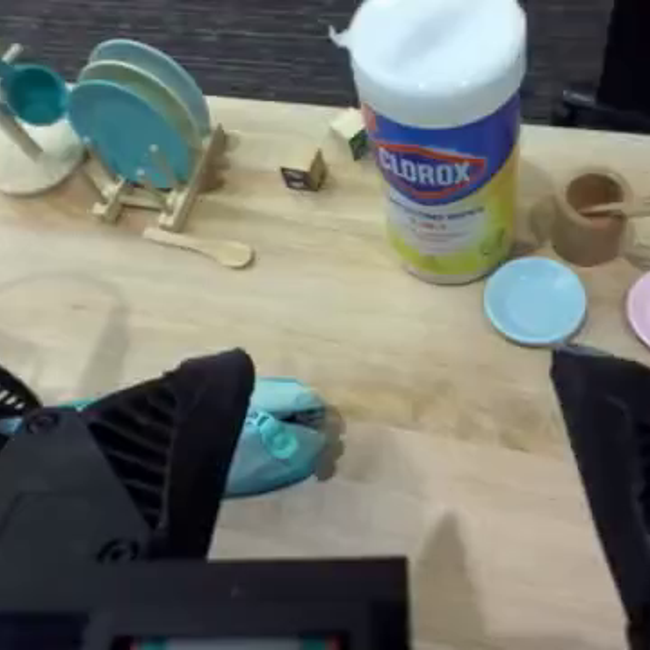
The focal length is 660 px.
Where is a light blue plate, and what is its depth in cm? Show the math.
Position in the image: (537, 295)
Endpoints: (484, 301), (585, 301)
Apparent size = 585 − 484 = 101 px
Real size ≈ 7.9 cm
Distance from the camera = focal length × real size / apparent size = 660 × 7.9 / 101 = 51.6 cm
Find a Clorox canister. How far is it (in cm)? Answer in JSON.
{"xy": [436, 47], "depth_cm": 38.4}
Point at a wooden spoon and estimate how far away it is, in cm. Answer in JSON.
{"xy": [232, 253], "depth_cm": 59.2}
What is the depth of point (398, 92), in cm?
37.8
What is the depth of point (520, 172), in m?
0.605
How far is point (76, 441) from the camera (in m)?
0.135
